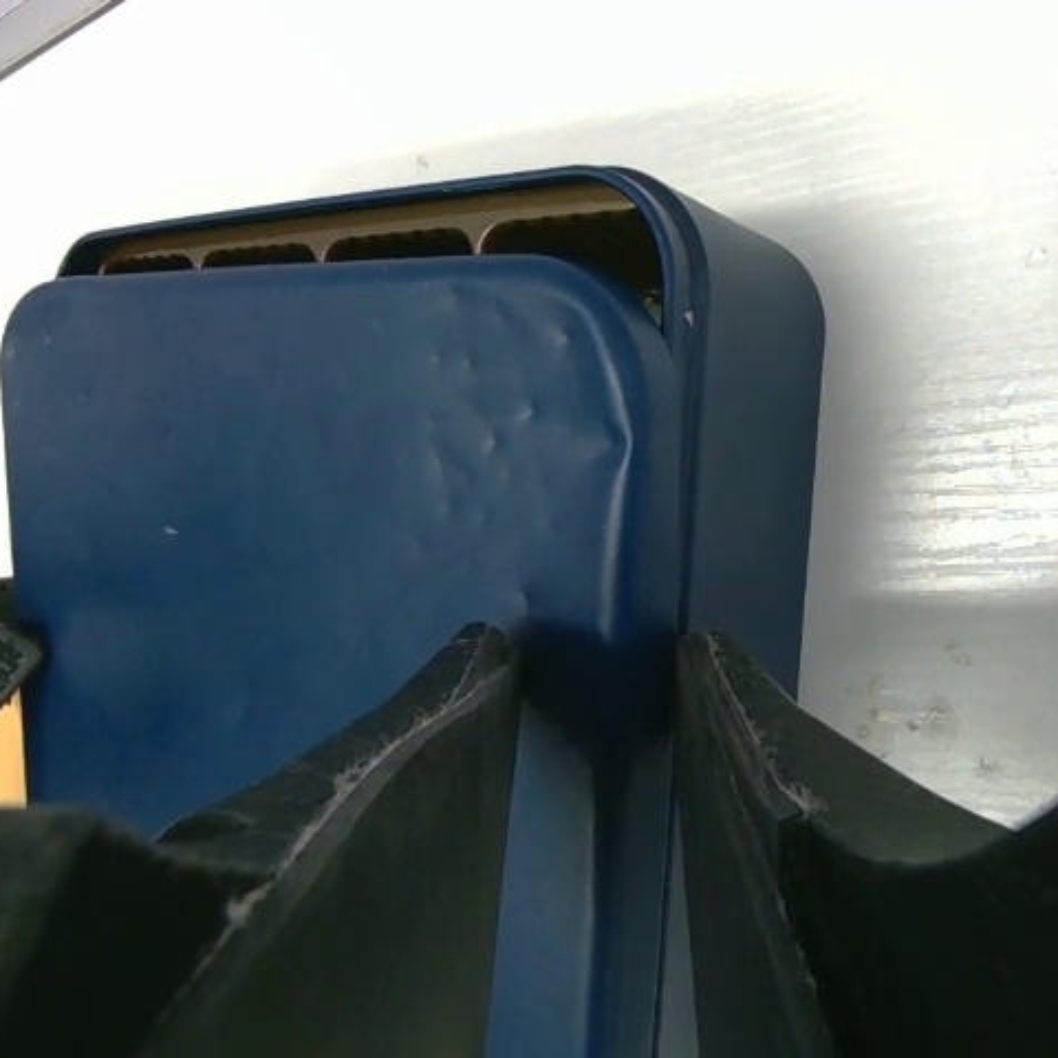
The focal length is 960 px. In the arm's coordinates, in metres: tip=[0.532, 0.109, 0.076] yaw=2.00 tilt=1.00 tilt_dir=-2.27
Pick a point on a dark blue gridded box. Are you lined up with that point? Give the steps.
Dark blue gridded box: pixel (382, 439)
Spot straight below the gripper: (592, 644)
Gap right in the picture ~ -0.040 m
Gap up in the picture ~ 0.034 m
Picture right, in the arm's axes = (cos(yaw), sin(yaw)) = (cos(2.00), sin(2.00)) = (-0.416, 0.909)
Picture up, in the arm's axes = (-sin(yaw), cos(yaw)) = (-0.909, -0.416)
Move = gap right * picture right + gap up * picture up = -0.040 * (-0.416, 0.909) + 0.034 * (-0.909, -0.416) = (-0.014, -0.051) m
New position = tip + move = (0.532, 0.109) + (-0.014, -0.051) = (0.518, 0.058) m
Length of the move = sqrt((-0.014)**2 + (-0.051)**2) = 0.053 m
Lined up (within 0.02 m)? 0.053 >= 0.02, so no
